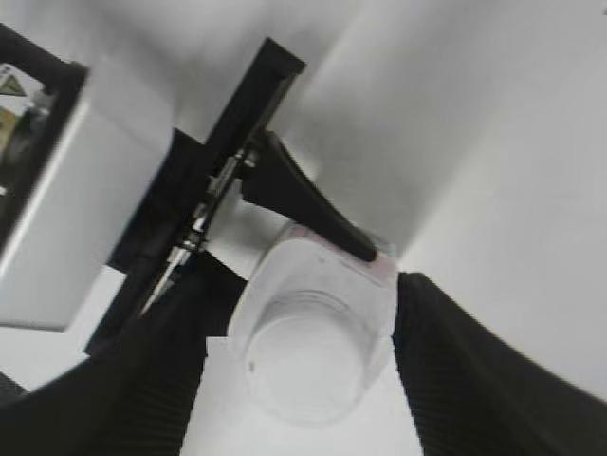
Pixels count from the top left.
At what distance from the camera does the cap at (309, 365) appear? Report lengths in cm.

Approximately 14.3cm

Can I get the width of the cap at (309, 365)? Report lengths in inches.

Approximately 2.3in

